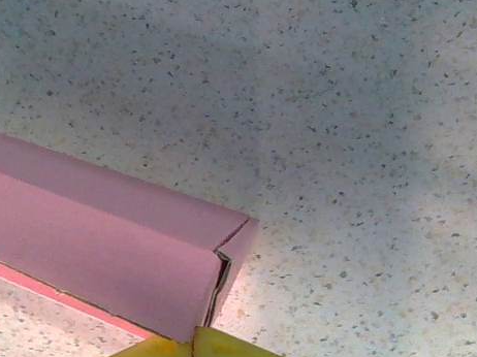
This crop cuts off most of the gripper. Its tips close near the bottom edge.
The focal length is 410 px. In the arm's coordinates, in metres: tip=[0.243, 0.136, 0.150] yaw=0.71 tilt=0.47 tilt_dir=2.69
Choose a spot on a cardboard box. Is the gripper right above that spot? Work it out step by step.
Cardboard box: pixel (144, 256)
Spot straight below the gripper: (241, 254)
Error right in the image ≈ -0.016 m
Error up in the image ≈ 0.019 m
Image right, in the arm's axes = (cos(yaw), sin(yaw)) = (cos(0.71), sin(0.71)) = (0.758, 0.652)
Image up, in the arm's axes = (-sin(yaw), cos(yaw)) = (-0.652, 0.758)
Move = error right × image right + error up × image up = -0.016 × (0.758, 0.652) + 0.019 × (-0.652, 0.758) = (-0.025, 0.004) m
Target = tip + move = (0.243, 0.136) + (-0.025, 0.004) = (0.218, 0.140) m
Length of the move = √((-0.025)² + 0.004²) = 0.025 m
Lined up (within 0.02 m)? 0.025 ≥ 0.02, so no
